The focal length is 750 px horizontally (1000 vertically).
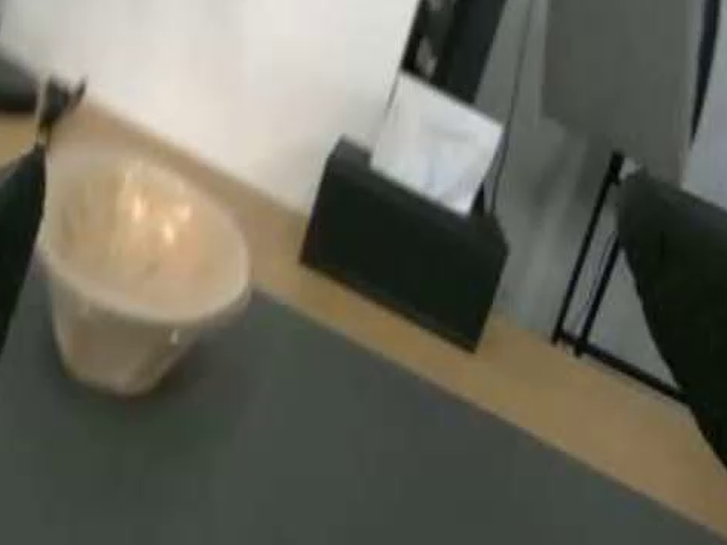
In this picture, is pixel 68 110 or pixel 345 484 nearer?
pixel 345 484

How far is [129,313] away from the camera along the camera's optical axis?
398mm

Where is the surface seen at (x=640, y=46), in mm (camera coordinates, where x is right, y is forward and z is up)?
(665, 1874, 416)

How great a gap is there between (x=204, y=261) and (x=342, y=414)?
133mm

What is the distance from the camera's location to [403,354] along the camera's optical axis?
2.314 feet

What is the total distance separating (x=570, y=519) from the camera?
1.928 feet

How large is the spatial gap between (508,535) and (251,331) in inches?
8.86

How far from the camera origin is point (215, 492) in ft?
1.39

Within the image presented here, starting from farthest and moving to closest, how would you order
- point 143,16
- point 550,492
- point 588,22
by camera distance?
point 588,22 → point 143,16 → point 550,492

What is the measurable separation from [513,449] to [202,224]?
29.2 centimetres

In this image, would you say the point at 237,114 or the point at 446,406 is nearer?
the point at 446,406

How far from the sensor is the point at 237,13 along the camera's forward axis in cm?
90.8

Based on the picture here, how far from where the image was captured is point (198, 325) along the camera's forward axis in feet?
1.39

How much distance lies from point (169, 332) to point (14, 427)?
9.2 centimetres

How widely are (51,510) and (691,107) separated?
1.77m

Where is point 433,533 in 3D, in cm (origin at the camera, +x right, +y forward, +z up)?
(4.2, 49.1, -12.3)

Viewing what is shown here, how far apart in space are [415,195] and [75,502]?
0.48m

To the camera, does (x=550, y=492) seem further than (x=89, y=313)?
Yes

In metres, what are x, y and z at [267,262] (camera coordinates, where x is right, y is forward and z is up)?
(-0.099, 0.741, 0.008)

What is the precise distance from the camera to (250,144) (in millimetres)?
936

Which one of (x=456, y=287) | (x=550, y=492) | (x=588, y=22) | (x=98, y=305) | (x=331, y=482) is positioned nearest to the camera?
(x=98, y=305)

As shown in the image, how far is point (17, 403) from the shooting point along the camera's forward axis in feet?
1.33

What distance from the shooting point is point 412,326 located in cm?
77.6
